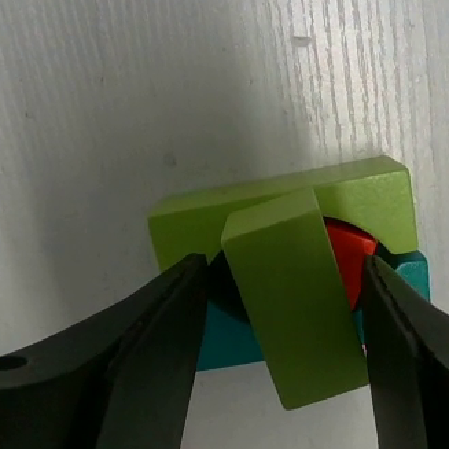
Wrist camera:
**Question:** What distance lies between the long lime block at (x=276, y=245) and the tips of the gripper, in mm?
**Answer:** 21

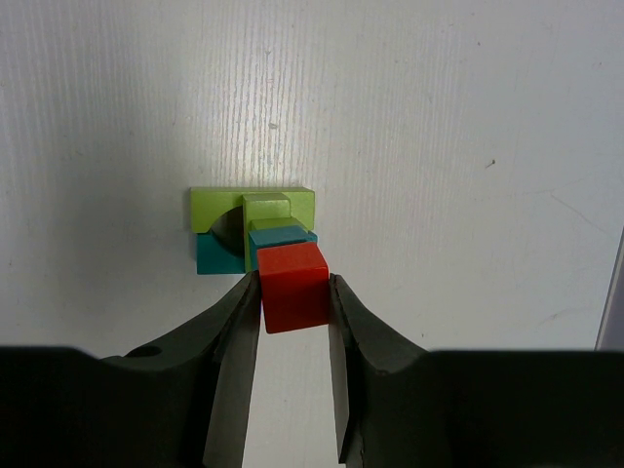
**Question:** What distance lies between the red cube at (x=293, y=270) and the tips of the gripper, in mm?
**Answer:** 12

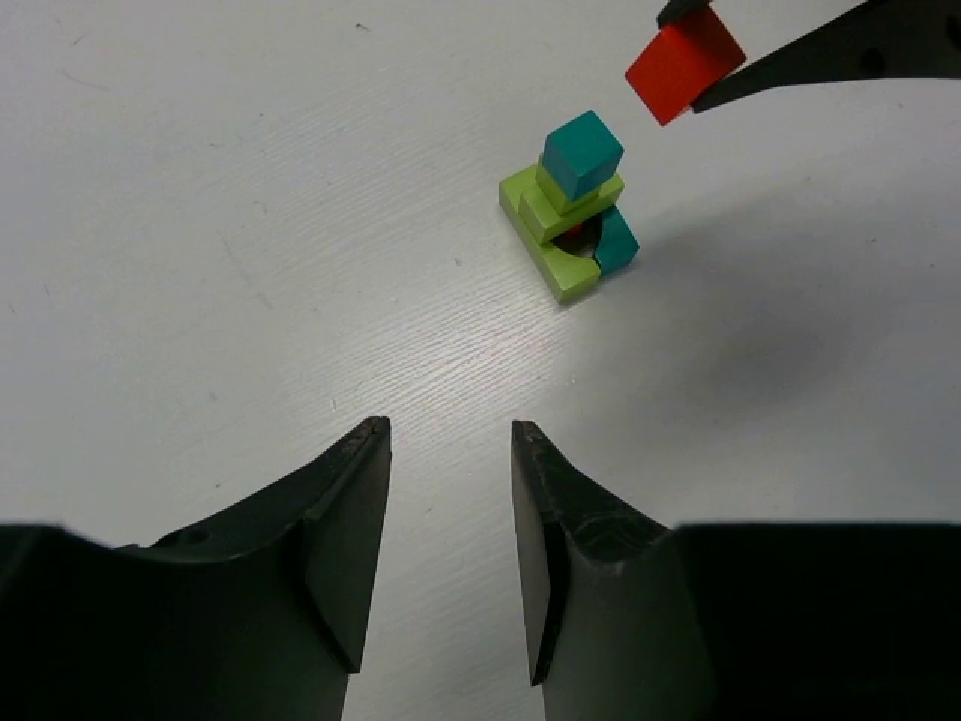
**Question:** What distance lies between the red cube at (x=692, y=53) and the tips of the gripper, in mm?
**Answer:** 153

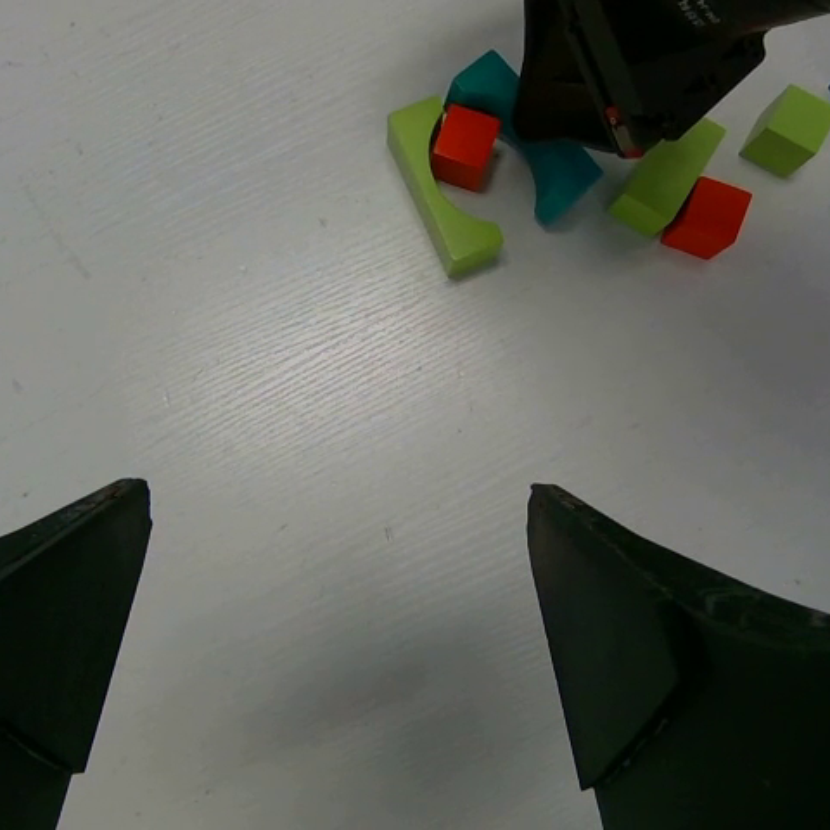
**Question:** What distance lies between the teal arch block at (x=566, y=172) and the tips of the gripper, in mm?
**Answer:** 221

